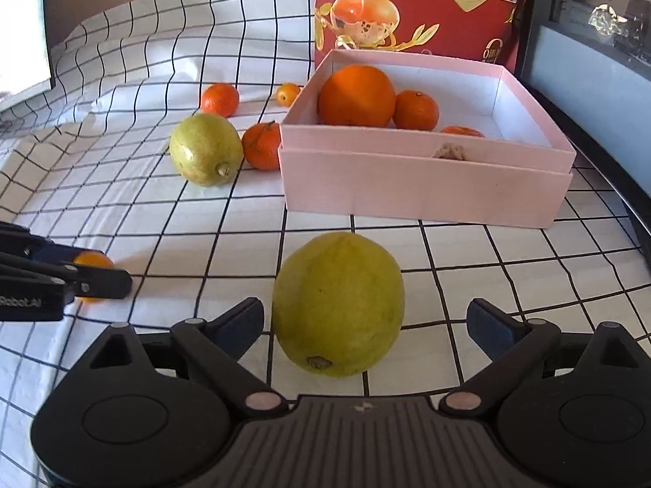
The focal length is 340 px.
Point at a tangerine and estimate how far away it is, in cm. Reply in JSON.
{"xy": [263, 145], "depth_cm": 26.4}
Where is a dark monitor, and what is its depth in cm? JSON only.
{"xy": [633, 119], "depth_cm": 21.6}
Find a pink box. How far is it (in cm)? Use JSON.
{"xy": [424, 192], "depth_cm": 22.5}
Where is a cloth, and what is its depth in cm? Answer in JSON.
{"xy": [132, 210], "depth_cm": 24.3}
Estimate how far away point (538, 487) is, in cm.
3.3
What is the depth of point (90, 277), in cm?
14.0
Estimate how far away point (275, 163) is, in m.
0.274
